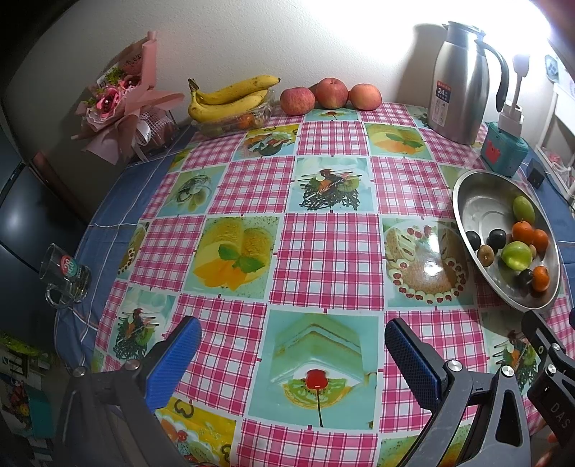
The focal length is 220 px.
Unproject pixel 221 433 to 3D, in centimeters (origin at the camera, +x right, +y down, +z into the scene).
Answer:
(-6.8, 17.5, 15.3)

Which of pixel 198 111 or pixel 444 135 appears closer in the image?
pixel 444 135

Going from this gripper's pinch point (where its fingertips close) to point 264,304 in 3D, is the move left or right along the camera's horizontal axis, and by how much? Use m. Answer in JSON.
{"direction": "left", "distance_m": 0.029}

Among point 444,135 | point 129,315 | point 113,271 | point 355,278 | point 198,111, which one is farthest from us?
point 198,111

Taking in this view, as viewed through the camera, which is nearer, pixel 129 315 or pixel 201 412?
pixel 201 412

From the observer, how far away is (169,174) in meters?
0.40

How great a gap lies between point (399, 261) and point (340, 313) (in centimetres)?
9.0

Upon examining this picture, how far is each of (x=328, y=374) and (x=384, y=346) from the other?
0.196ft

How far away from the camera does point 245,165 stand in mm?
357

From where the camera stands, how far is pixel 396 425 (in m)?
0.14

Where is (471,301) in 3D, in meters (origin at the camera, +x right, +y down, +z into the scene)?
(0.205, 0.055, 0.185)

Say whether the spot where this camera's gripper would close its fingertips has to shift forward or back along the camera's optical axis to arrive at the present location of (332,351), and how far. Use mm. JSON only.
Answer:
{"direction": "forward", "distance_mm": 63}

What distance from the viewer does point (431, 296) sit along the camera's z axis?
0.20 m

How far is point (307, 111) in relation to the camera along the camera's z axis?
0.41 meters

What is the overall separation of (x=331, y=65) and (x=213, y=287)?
52.0 cm

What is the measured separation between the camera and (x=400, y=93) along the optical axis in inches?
15.17

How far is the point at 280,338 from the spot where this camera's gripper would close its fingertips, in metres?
0.09

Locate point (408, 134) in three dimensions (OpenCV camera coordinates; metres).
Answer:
(0.222, -0.225, 0.333)

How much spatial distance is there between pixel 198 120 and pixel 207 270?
0.35 m

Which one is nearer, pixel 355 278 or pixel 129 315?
pixel 355 278

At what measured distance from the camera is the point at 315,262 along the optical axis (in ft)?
0.81

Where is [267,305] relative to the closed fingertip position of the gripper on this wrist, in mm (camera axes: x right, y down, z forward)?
(-25, 22, 99)

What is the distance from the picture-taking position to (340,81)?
37.8cm

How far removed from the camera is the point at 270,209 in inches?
11.64

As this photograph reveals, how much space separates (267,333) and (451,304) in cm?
20.2

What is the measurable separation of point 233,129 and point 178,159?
14.3 centimetres

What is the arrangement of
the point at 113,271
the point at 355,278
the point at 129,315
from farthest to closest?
the point at 113,271 → the point at 129,315 → the point at 355,278
